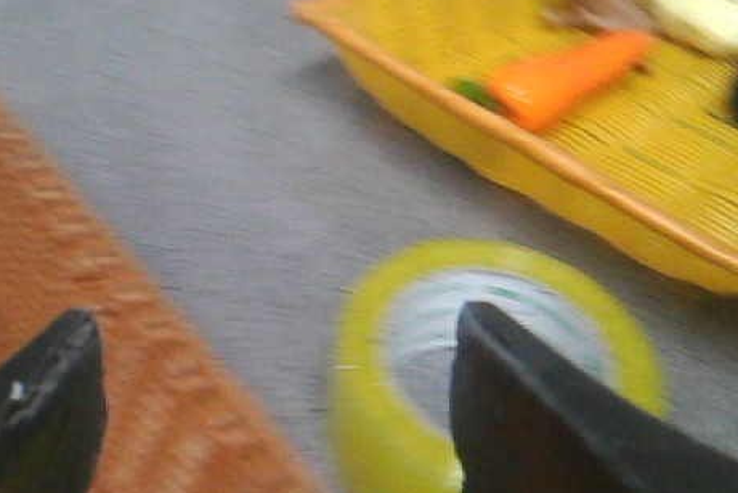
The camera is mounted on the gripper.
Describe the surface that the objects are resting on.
The objects are resting on a plain grey surface.

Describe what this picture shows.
A blurry close-up shows two dark gripper fingers near a roll of yellow tape on a grey surface, with an orange-brown textured material on the left and a yellow basket holding an orange carrot-like item and other things at the top right.

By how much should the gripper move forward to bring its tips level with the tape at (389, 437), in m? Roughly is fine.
0.11

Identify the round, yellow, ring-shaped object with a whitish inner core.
It is a roll of tape.

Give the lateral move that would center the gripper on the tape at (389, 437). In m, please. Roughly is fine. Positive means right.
+0.04

